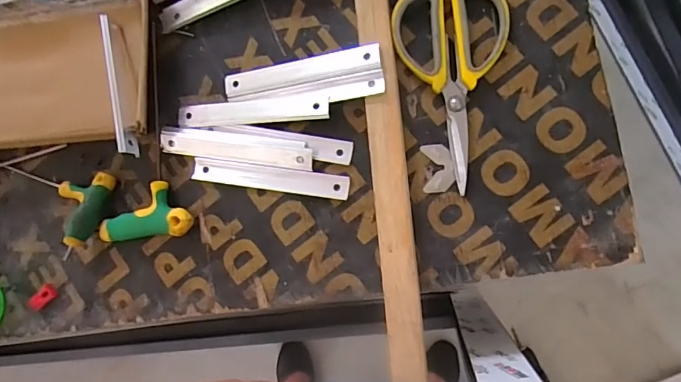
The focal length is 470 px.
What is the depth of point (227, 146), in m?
0.397
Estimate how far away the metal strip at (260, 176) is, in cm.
39.6
